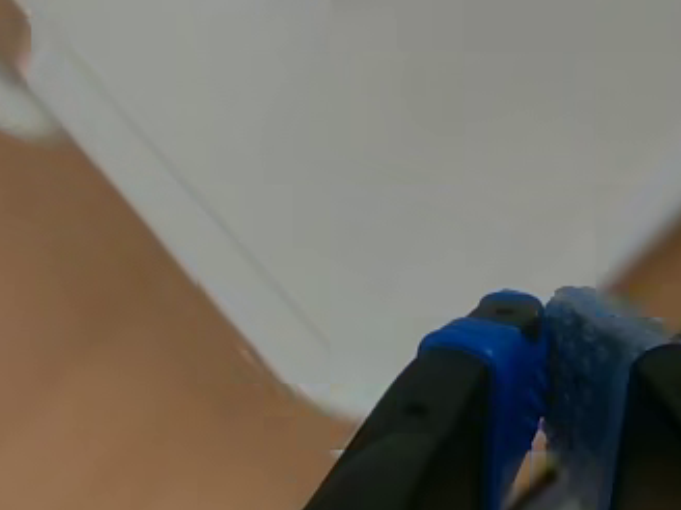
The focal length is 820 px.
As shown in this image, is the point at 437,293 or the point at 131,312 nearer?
the point at 437,293

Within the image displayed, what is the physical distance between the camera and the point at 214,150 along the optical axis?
0.995ft

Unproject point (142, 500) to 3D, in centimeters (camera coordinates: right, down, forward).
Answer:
(-12.7, 16.0, 54.6)

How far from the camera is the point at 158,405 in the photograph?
1.802 ft

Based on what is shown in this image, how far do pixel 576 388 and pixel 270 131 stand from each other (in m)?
0.200

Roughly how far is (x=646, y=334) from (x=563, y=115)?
16.9 cm

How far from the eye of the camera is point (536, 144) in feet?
0.864

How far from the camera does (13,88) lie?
0.354 meters

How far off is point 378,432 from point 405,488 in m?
0.013

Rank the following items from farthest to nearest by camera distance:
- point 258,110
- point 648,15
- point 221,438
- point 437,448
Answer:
point 221,438
point 258,110
point 648,15
point 437,448

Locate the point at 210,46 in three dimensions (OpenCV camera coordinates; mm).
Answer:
(-46, -75, 312)

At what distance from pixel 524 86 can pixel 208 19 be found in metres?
0.121

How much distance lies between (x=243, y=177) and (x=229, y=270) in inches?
1.32

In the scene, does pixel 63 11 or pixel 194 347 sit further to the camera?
pixel 194 347

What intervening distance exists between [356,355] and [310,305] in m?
0.024

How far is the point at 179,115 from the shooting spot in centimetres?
31.1

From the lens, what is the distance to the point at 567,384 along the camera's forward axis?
0.120 m

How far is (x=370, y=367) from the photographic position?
0.889 ft

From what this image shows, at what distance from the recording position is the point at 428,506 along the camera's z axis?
3.23 inches

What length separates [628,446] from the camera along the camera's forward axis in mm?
101

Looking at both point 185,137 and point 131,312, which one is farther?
point 131,312

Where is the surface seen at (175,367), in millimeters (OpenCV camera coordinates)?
(-105, 74, 548)

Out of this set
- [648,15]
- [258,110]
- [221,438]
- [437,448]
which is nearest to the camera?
[437,448]
